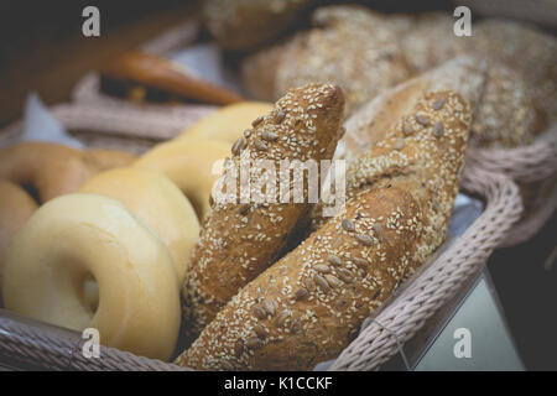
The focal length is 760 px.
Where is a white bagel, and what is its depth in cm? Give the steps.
Location: (152, 208)
Opposite edges: (107, 171), (194, 244)
Apparent size = √((194 - 107)² + (244 - 171)²) = 114 px
Actual size ≈ 6.5 cm
Distance = focal length · actual size / apparent size = 760 · 6.5 / 114 = 43.3 cm
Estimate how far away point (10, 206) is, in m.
0.449
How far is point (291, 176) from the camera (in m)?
0.387
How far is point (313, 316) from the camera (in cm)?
36.5
